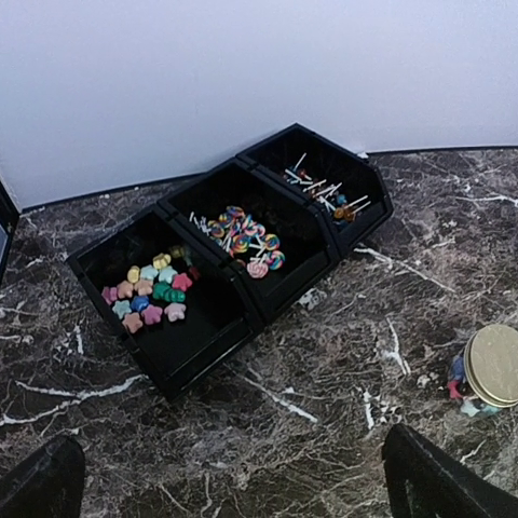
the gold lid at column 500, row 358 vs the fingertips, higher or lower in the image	Higher.
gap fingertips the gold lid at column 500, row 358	0.319m.
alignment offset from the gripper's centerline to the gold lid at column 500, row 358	Right 0.257m / down 0.110m.
